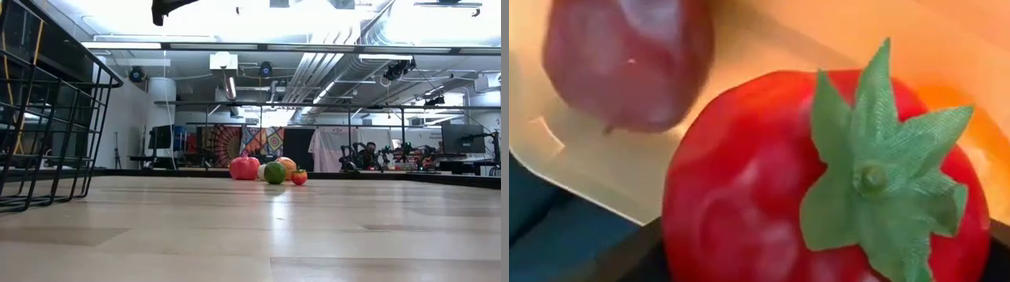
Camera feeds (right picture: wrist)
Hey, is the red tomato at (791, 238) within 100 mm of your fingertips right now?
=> yes
